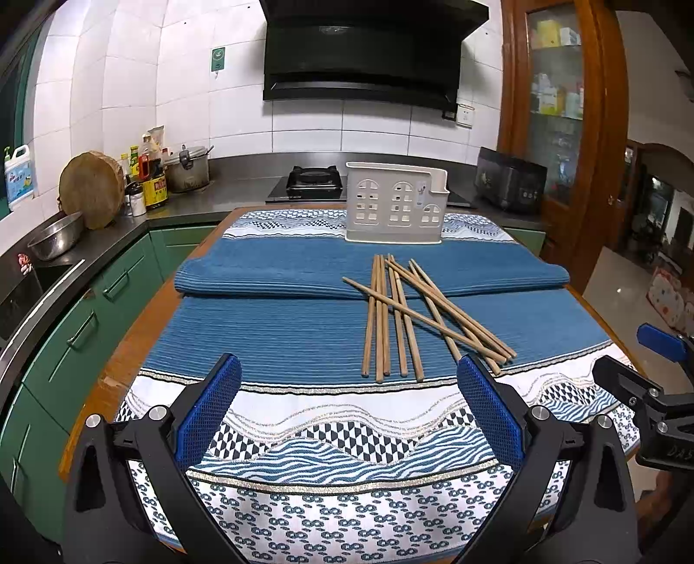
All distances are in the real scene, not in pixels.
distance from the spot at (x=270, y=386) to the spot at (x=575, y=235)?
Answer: Approx. 1153 mm.
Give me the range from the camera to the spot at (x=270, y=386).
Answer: Approx. 236 mm.
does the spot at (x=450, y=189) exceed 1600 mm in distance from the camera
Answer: No.
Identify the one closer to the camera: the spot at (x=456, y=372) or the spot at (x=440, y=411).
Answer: The spot at (x=440, y=411).
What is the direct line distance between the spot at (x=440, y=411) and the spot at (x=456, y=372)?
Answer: Approx. 54 mm.
